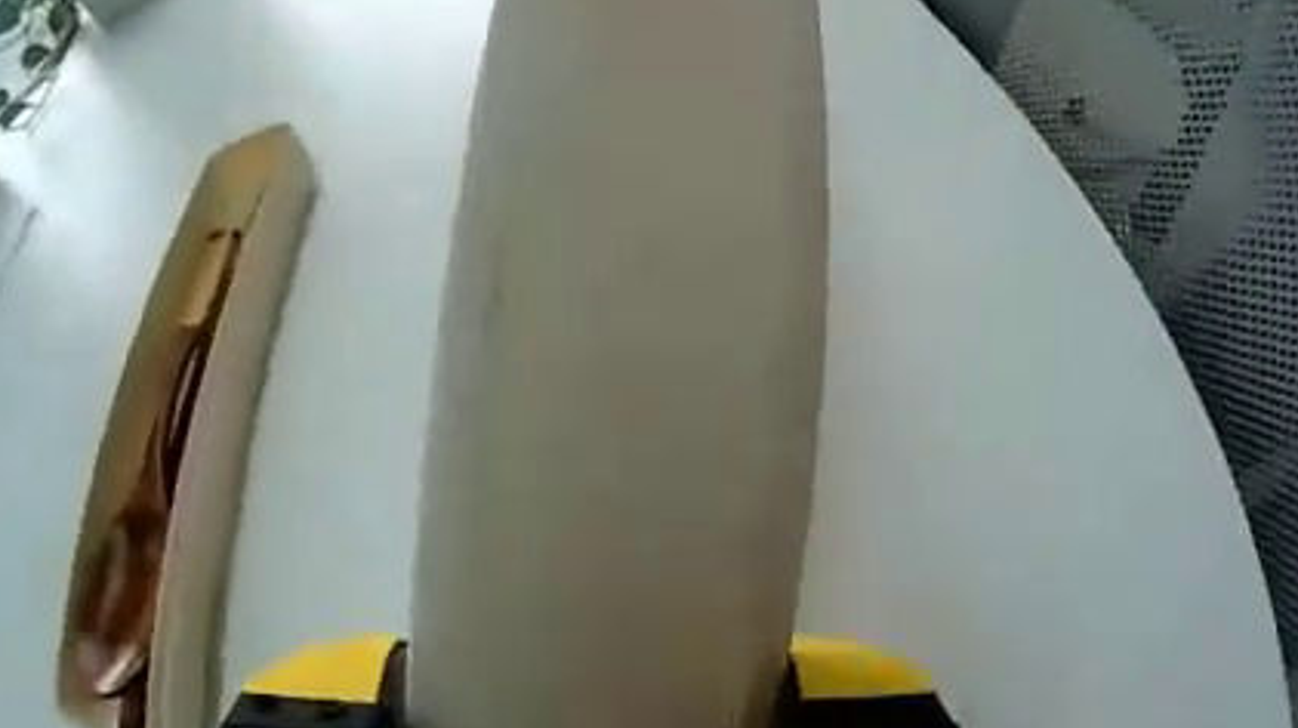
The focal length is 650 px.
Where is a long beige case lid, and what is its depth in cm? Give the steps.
Position in the image: (621, 399)
Edge pixels: (437, 359), (817, 401)
Span in pixels = √((817 − 437)² + (401 − 359)²) = 382 px
Actual span ≈ 4.9 cm
Depth = focal length × actual span ÷ span in pixels = 650 × 4.9 ÷ 382 = 8.3 cm
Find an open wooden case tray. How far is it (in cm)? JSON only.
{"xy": [189, 430], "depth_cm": 17.3}
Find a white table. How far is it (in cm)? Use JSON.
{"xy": [1037, 492], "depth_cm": 13.0}
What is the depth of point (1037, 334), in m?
0.150
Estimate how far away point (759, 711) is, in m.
0.076
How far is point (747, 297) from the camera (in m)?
0.081
